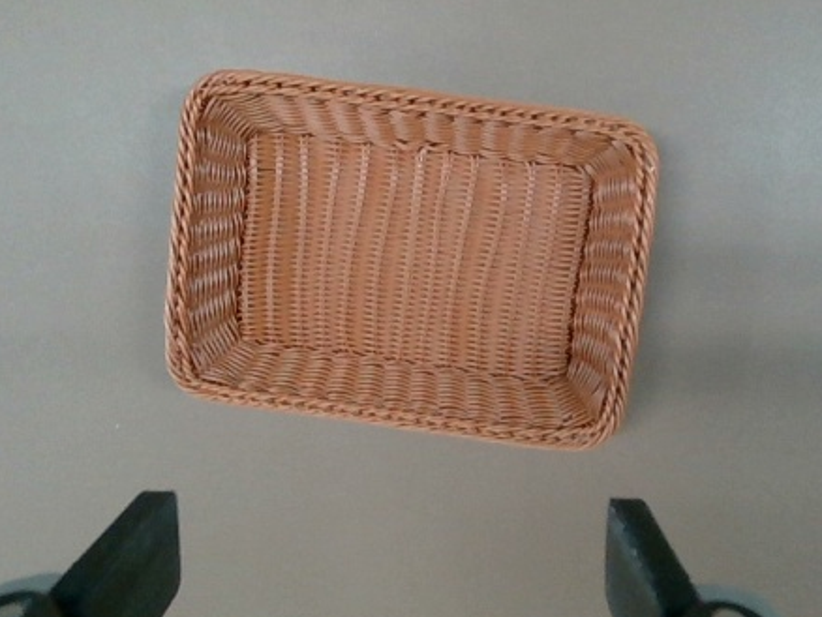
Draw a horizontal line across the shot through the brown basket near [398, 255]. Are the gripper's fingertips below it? yes
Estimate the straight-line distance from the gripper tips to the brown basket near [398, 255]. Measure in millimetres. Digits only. 426
